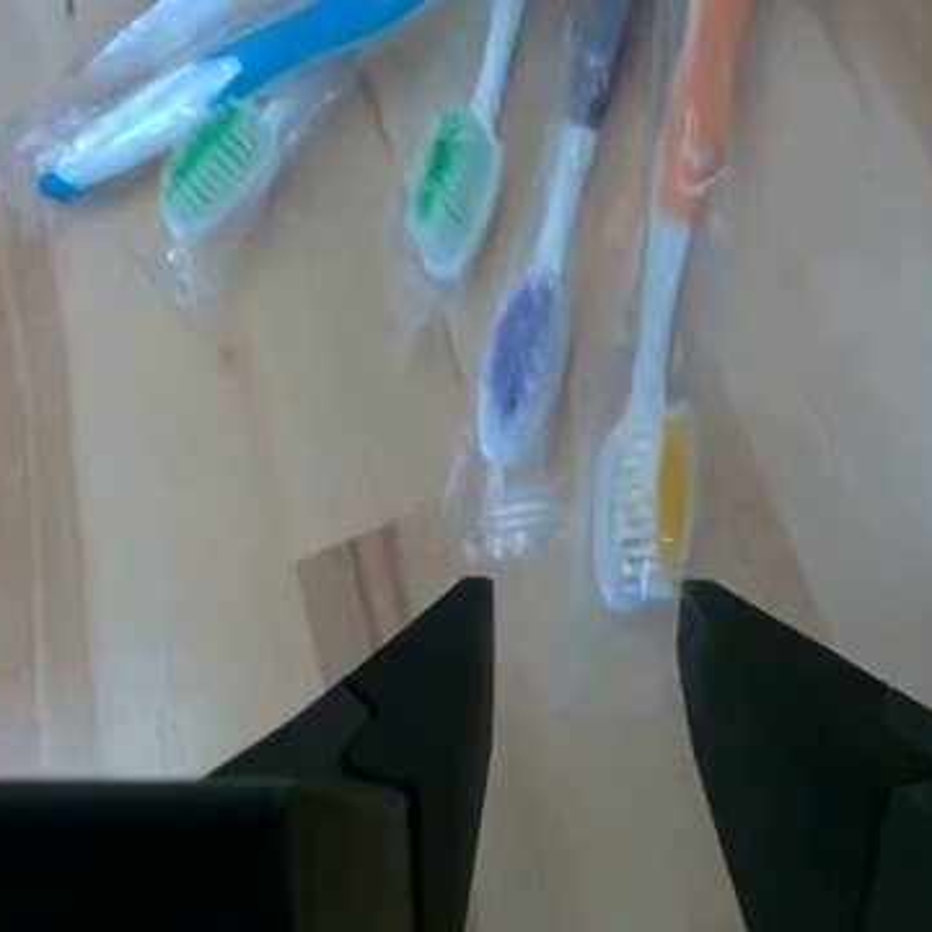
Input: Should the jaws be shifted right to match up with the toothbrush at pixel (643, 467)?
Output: yes
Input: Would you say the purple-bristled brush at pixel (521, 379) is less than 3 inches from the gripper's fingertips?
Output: yes
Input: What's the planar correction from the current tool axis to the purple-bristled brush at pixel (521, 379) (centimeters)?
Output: It's 0.8 centimeters to the left and 2.1 centimeters up.
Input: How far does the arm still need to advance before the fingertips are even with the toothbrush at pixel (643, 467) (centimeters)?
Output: 3.8 centimeters in the pointing direction.
